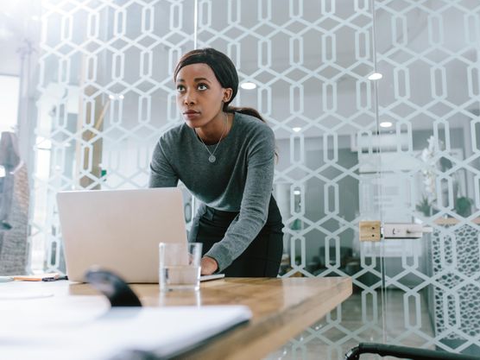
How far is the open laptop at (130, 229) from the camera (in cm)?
117.0
